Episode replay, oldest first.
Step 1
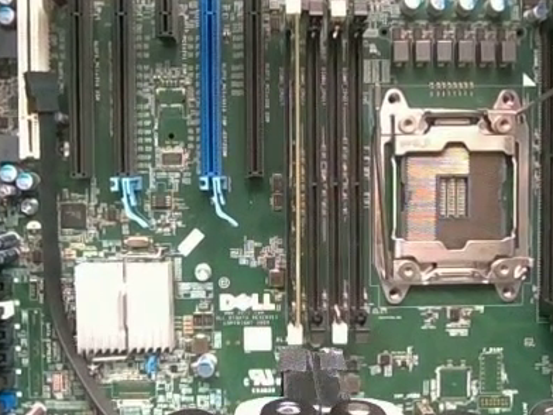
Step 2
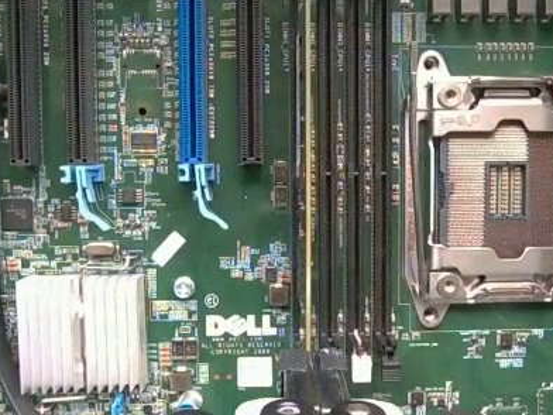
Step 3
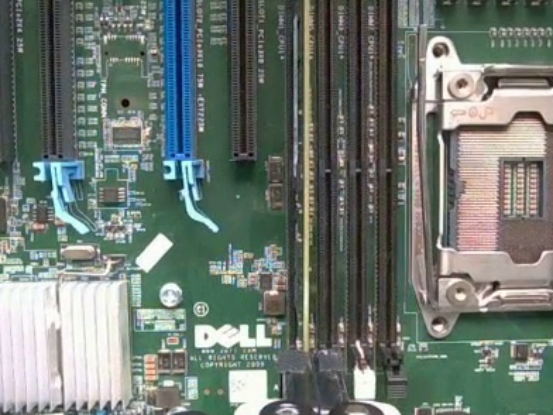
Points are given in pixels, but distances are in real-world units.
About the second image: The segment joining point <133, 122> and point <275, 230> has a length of 2.6 inches.
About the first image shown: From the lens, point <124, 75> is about 10.1 inches away.
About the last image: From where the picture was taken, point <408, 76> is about 7.5 inches away.
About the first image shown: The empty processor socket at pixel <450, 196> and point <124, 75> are 6.5 inches apart.
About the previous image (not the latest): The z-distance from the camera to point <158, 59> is 8.1 inches.
